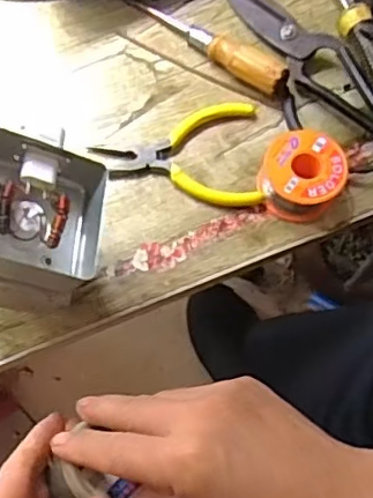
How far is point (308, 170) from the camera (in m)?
0.430
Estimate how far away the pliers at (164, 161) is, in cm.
46.3
